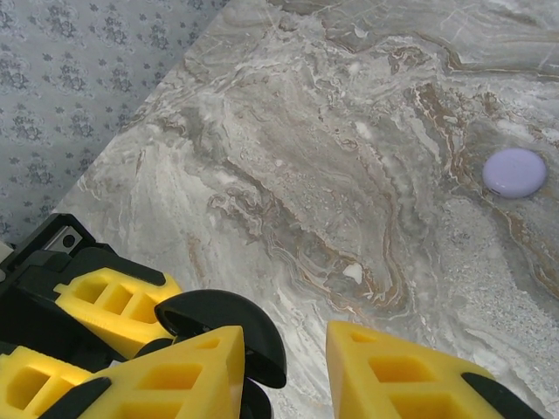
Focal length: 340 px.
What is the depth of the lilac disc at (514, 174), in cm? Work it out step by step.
Real size ≈ 4.9 cm
Endpoints: (514, 147), (514, 198)
Apparent size = 198 - 147 = 51 px
Depth = focal length · real size / apparent size = 340 · 4.9 / 51 = 32.7 cm
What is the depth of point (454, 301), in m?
0.30
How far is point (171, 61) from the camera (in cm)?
71.1
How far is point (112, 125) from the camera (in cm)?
67.6
